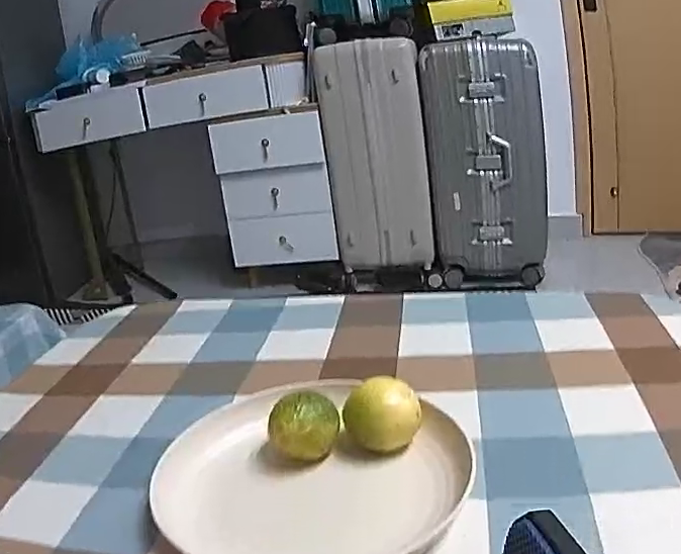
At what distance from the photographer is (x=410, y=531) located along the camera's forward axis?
32.8 cm

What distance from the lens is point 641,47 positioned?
6.637ft

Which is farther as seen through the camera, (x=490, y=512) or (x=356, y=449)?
(x=356, y=449)

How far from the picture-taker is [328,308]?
666 millimetres

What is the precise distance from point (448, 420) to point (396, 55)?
1510 mm

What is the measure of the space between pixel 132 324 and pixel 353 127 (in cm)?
124.6

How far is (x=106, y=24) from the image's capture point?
221.9 cm

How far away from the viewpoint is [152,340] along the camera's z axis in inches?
25.03

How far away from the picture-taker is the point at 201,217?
2.436 metres

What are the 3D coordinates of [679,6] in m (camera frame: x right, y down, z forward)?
(1.308, -1.040, 1.939)

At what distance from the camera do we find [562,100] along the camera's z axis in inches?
84.46

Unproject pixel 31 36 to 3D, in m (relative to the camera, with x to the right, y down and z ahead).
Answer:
(-1.118, -0.942, 2.008)

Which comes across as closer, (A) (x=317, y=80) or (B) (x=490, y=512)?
(B) (x=490, y=512)

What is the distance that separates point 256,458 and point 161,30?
7.198 ft

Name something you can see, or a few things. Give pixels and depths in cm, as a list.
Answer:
- green-mottled citrus (304, 426): 38.1 cm
- round cream plate (312, 506): 35.7 cm
- yellow citrus (383, 416): 38.4 cm
- checked-cloth desk (555, 355): 51.4 cm

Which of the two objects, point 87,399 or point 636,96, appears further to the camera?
point 636,96

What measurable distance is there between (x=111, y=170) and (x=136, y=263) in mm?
391

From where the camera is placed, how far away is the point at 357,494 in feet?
1.197
